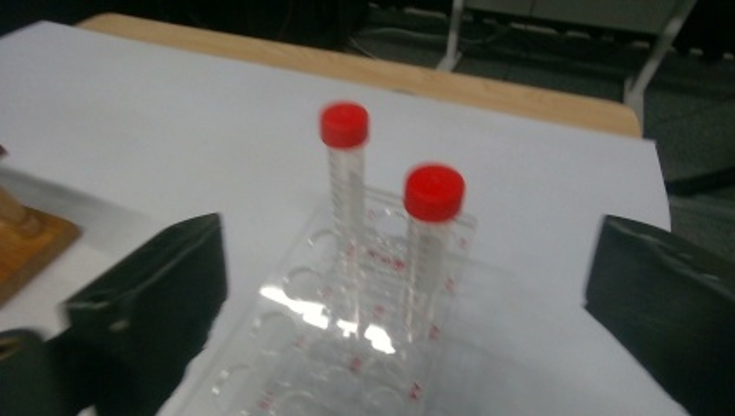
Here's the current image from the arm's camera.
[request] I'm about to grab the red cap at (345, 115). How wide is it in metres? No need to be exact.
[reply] 0.02 metres.
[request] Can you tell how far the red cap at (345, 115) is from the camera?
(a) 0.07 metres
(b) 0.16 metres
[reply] (b) 0.16 metres
